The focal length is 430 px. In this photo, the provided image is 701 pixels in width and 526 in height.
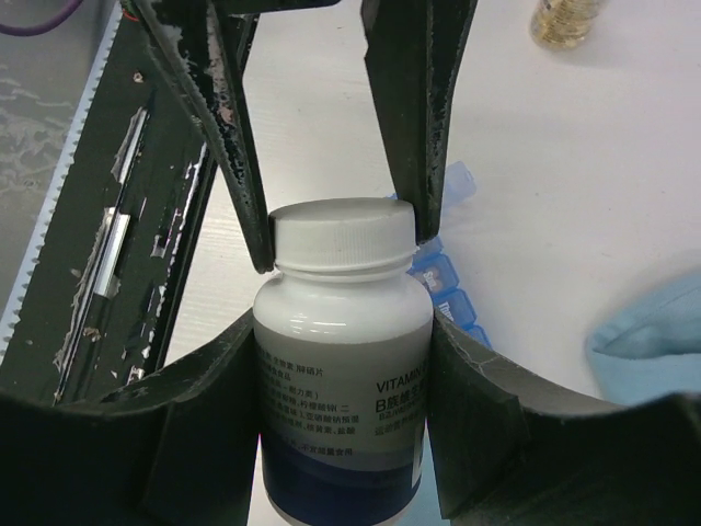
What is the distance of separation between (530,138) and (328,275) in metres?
0.321

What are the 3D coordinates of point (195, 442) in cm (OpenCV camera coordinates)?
(-2.7, 3.1, 7.4)

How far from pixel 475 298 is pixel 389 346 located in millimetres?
245

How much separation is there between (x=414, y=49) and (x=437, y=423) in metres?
0.094

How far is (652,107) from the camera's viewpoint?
0.359 m

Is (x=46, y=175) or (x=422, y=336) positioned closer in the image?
(x=422, y=336)

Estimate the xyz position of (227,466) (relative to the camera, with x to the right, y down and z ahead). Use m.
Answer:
(-0.027, 0.044, 0.093)

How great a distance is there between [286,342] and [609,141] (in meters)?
0.362

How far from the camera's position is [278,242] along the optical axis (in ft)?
0.342

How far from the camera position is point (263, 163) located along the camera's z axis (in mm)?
364

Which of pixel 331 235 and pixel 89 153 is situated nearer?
pixel 331 235

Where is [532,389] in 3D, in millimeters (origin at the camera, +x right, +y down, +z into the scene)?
(33, 23, 78)

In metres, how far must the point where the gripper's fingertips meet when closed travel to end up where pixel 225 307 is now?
0.212

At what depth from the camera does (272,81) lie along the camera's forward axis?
38.3 cm

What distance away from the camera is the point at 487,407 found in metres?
0.075

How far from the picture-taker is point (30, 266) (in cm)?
35.0

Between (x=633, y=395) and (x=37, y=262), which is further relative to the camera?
(x=37, y=262)

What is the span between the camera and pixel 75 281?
1.126 feet

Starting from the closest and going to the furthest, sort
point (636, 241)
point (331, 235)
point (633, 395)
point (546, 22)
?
point (331, 235), point (633, 395), point (636, 241), point (546, 22)

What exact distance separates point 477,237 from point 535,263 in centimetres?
4.9

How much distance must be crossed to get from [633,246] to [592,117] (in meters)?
0.114

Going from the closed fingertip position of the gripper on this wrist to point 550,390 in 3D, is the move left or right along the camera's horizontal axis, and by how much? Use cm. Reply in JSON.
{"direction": "right", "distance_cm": 3.8}

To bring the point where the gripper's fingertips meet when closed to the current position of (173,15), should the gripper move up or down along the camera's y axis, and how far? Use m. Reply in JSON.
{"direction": "up", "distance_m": 0.062}

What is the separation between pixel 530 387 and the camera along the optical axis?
79mm

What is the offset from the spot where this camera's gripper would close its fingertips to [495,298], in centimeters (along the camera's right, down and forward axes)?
(11.3, 0.9, 17.8)

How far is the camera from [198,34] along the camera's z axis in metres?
0.079

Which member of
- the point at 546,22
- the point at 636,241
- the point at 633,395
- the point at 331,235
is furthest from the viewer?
the point at 546,22
